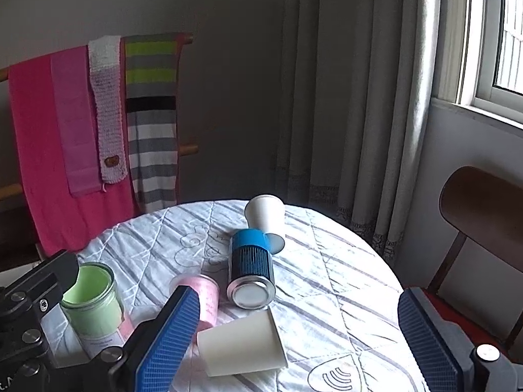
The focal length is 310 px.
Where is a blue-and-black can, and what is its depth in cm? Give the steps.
Position in the image: (250, 287)
Edge pixels: (229, 268), (272, 268)
Size in pixels = 272 − 229 = 43 px
Real size ≈ 5.7 cm
Distance = focal length × real size / size in pixels = 310 × 5.7 / 43 = 41.1 cm
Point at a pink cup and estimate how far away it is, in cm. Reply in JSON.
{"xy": [208, 308], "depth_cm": 34.6}
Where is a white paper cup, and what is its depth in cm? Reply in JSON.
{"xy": [245, 345], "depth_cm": 28.9}
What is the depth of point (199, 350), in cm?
28.4
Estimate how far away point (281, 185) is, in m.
1.517
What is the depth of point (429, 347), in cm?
8.5
